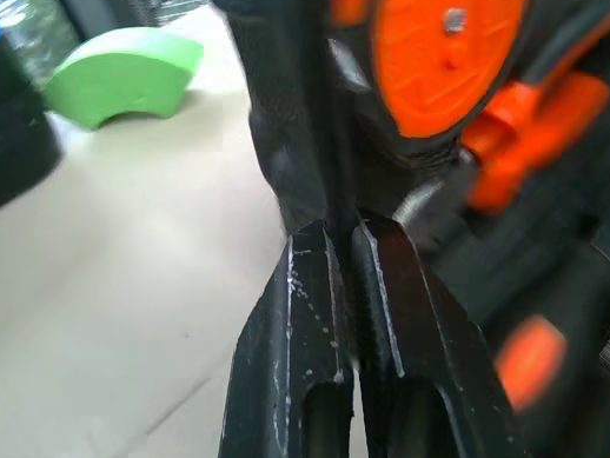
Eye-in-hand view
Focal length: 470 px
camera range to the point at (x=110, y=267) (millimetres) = 237
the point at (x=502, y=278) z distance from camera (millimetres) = 152
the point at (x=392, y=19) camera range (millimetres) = 80
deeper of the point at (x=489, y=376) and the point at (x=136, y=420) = point at (x=136, y=420)
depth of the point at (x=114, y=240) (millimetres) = 251
